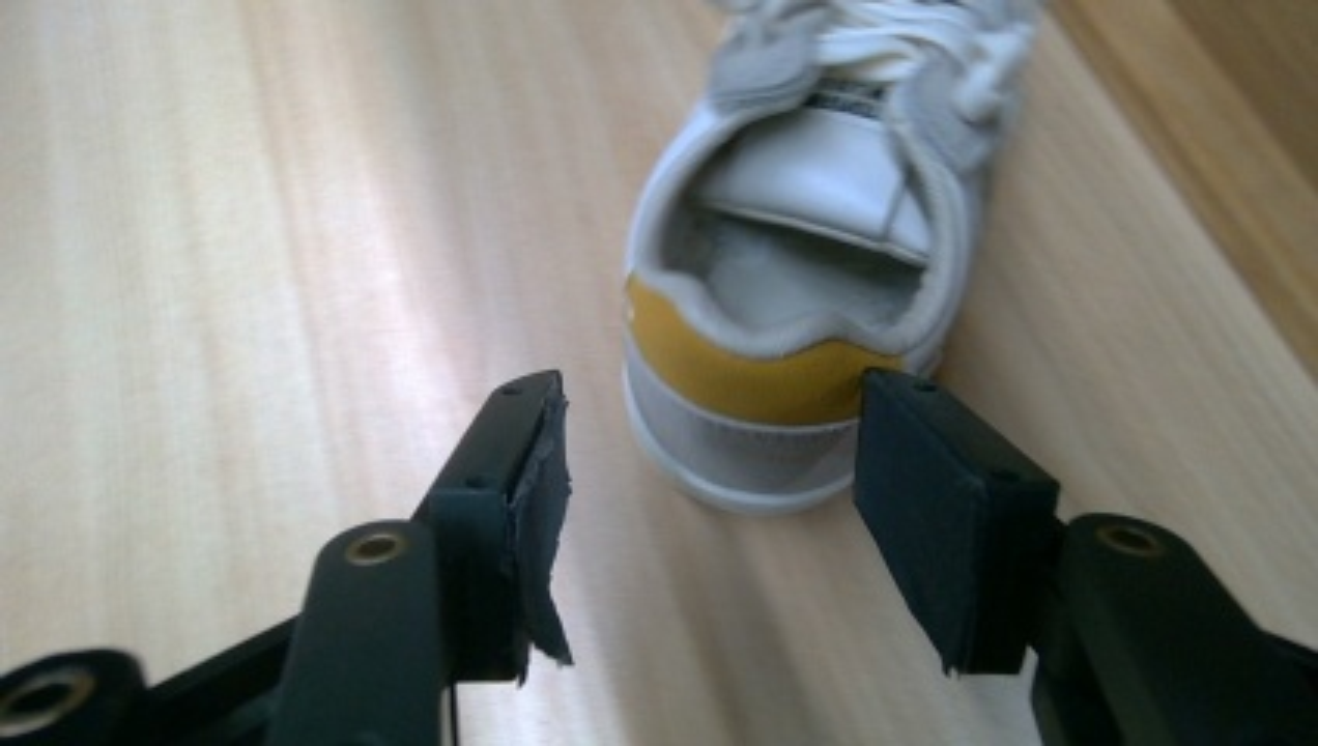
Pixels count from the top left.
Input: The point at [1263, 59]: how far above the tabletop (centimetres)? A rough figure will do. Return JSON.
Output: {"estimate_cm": 0}
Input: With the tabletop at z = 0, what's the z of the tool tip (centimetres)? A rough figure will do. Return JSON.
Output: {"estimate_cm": 5}
